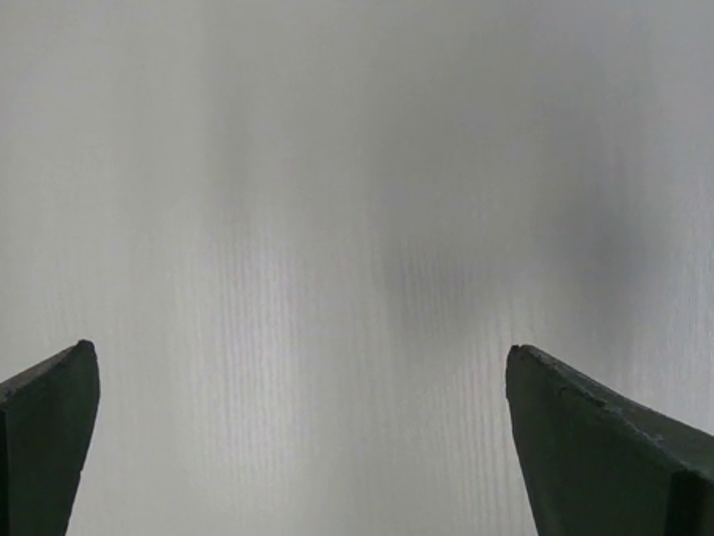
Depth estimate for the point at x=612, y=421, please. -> 10 centimeters
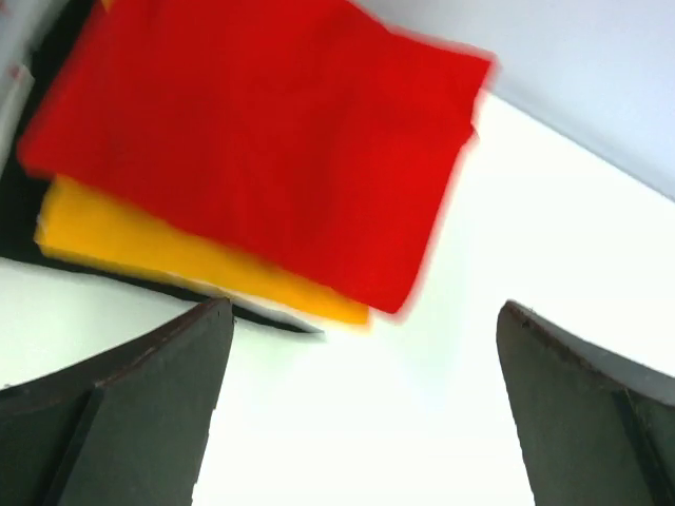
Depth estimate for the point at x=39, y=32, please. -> 34 centimeters
